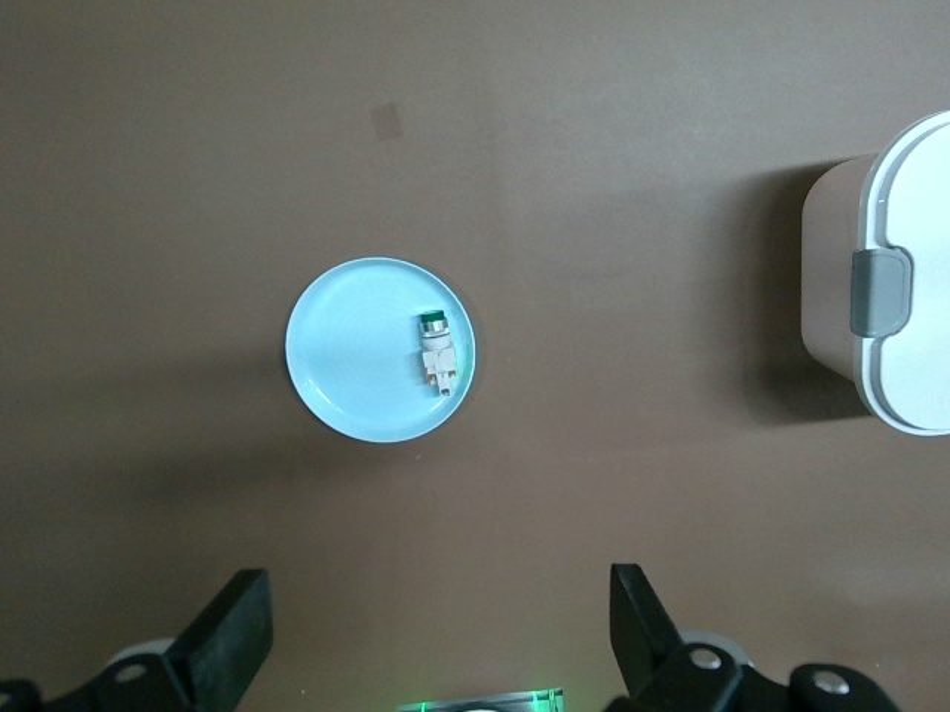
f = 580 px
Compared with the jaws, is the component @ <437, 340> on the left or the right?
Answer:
Left
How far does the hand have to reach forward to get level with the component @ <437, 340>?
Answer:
38.3 cm
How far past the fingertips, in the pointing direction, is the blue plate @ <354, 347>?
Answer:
41.2 cm
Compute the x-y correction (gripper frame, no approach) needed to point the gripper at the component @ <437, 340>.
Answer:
3.0 cm to the left, then 4.9 cm up
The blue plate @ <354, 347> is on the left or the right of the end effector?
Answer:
Left
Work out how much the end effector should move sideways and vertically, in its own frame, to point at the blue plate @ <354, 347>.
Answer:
11.5 cm to the left, then 4.0 cm up
